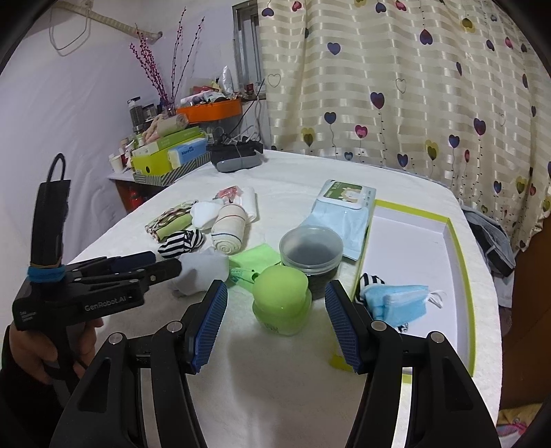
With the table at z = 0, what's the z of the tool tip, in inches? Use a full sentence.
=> The fingertips are 4.0 inches off the table.
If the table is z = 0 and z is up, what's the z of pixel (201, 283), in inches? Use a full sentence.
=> Measured up from the table, pixel (201, 283) is at 1.0 inches.
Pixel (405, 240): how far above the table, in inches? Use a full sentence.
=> Relative to the table, the height of pixel (405, 240) is 0.0 inches.
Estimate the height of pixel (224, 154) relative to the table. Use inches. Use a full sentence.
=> Measured up from the table, pixel (224, 154) is at 2.1 inches.
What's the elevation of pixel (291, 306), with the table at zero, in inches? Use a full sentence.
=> Measured up from the table, pixel (291, 306) is at 2.2 inches.
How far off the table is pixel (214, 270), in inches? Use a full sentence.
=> Pixel (214, 270) is 1.4 inches above the table.
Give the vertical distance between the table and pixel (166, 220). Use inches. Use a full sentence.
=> Measured up from the table, pixel (166, 220) is at 1.2 inches.
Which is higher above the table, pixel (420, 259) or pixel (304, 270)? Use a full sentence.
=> The one that's higher is pixel (304, 270).
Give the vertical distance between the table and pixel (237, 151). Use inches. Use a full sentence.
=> Relative to the table, the height of pixel (237, 151) is 2.0 inches.
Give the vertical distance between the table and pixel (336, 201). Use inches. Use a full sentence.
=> Relative to the table, the height of pixel (336, 201) is 2.7 inches.
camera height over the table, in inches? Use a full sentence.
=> The camera is 8.2 inches above the table.
